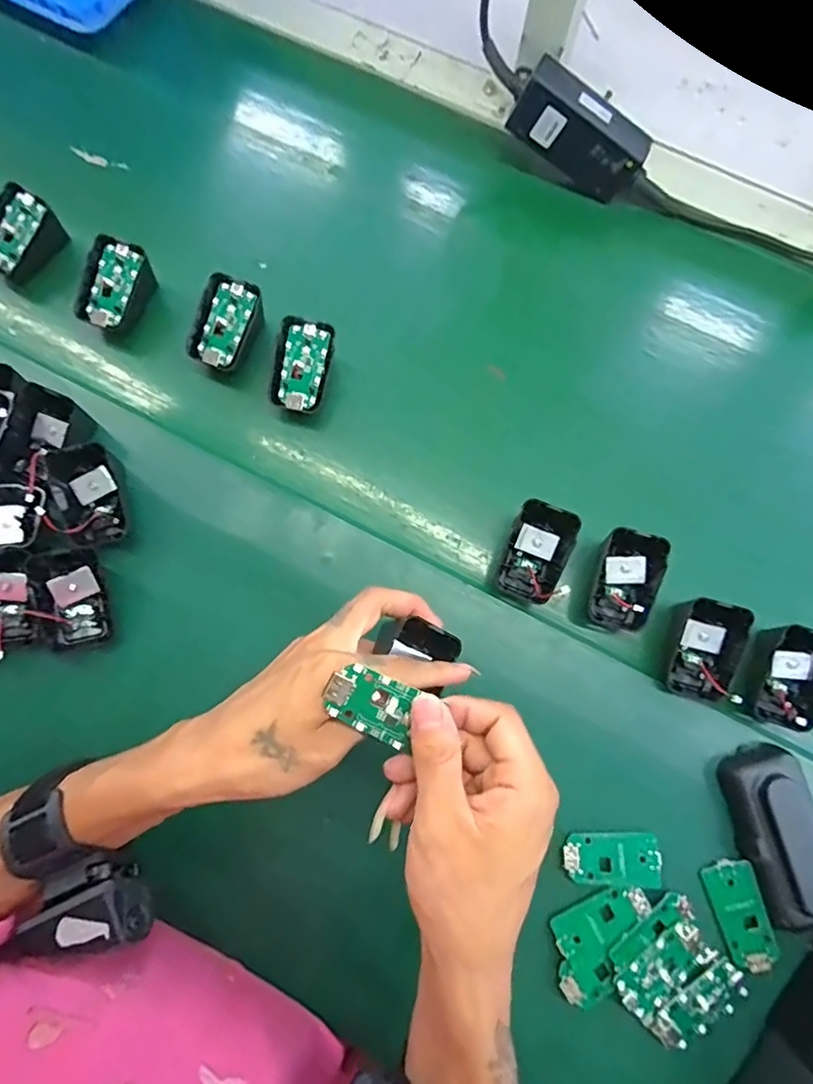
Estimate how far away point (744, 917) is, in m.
0.348
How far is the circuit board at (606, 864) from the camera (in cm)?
36.0
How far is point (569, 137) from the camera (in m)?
0.445
